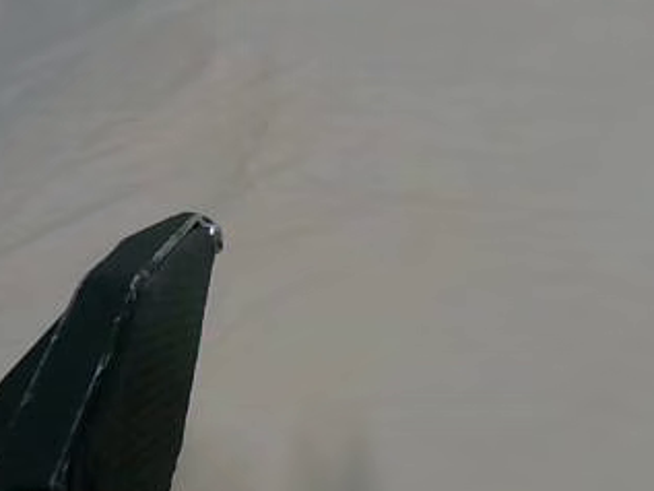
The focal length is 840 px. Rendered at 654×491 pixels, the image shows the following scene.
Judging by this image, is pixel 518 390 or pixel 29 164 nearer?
pixel 518 390

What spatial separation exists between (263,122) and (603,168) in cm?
21.3

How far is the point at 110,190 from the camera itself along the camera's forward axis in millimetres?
521

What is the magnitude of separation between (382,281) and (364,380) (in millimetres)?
59

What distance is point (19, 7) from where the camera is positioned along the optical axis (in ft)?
2.143

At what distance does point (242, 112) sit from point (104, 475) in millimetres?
480

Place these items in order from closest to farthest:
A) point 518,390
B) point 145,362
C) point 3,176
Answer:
point 145,362 → point 518,390 → point 3,176

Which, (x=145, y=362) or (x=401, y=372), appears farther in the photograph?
(x=401, y=372)

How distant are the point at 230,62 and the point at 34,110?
0.436 ft

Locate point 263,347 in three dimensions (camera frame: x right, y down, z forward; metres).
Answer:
(-0.032, 0.051, 0.446)

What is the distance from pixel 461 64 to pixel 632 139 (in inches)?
4.84

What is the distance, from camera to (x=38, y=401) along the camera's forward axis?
0.077 m

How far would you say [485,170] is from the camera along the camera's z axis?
1.643 ft

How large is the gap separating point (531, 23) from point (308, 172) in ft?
0.662

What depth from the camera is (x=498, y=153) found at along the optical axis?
1.666 ft

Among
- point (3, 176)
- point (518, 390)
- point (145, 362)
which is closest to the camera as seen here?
point (145, 362)

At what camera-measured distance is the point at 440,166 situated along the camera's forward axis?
1.659 feet

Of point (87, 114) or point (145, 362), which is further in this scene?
point (87, 114)

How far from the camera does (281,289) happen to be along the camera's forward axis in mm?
465

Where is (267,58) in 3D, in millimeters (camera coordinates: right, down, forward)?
(-41, -127, 572)

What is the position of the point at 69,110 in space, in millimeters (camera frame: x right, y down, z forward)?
(-170, -90, 570)

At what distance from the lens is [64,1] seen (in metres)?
0.646

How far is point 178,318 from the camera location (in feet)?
0.328
